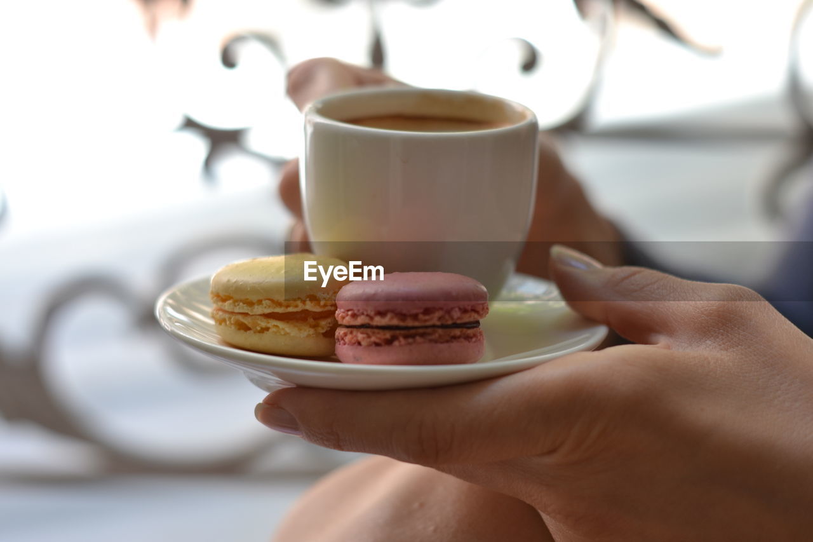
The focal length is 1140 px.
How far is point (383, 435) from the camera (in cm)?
30.2
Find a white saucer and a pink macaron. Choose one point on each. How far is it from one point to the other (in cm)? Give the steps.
White saucer: at (507, 342), depth ~ 35.2 cm
Pink macaron: at (411, 319), depth ~ 30.6 cm
Offset across the image ~ 3.1 cm
Depth offset = 35.2 - 30.6 = 4.6 cm
Total distance = sqrt(offset across the image**2 + depth offset**2) = sqrt(3.1**2 + 4.6**2) = 5.5 cm
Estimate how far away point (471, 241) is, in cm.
35.5
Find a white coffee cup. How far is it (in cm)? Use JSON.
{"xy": [420, 182], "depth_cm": 34.0}
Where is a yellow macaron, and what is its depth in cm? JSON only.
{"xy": [276, 306], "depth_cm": 32.1}
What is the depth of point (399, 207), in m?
0.34
